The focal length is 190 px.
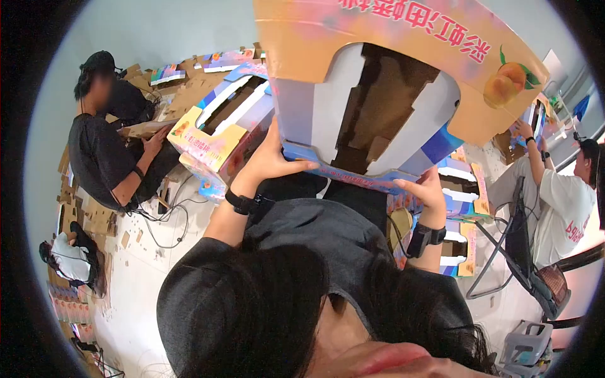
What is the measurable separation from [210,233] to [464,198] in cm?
85.3

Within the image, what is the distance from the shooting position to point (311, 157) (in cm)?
33.4

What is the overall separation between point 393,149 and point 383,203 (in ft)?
0.859

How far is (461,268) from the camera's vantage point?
60.3cm

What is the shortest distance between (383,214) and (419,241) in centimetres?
16.3

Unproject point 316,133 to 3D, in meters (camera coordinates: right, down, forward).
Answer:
(-0.003, -0.077, 0.271)

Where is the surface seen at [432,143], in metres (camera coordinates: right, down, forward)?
(0.144, -0.054, 0.209)

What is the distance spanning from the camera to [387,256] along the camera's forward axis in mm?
424

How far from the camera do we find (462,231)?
667mm

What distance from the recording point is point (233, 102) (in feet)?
1.907

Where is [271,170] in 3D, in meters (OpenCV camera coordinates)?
(-0.085, -0.031, 0.349)

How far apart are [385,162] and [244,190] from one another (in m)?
0.252

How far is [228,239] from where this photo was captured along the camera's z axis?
33.6 centimetres

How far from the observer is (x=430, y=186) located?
31.1 centimetres

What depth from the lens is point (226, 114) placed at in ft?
1.806

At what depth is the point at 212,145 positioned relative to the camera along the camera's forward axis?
1.380 feet

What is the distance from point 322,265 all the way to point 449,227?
70.2 centimetres
